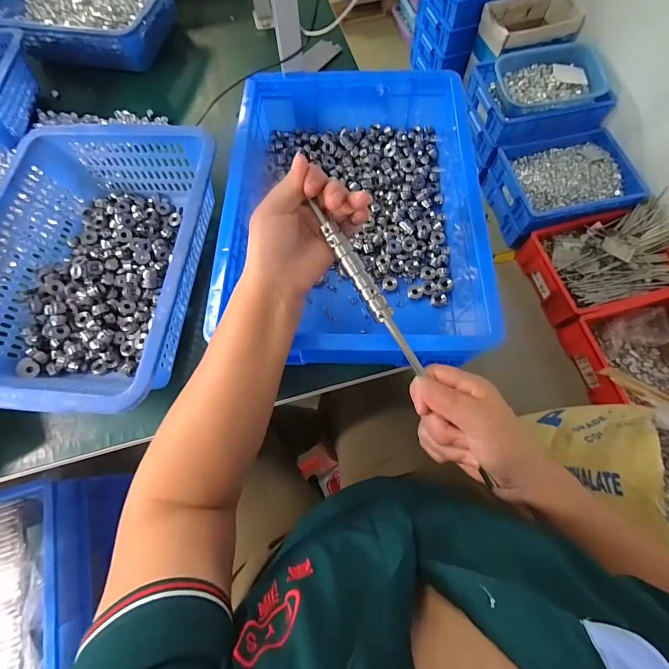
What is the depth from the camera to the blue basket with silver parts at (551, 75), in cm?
132.2
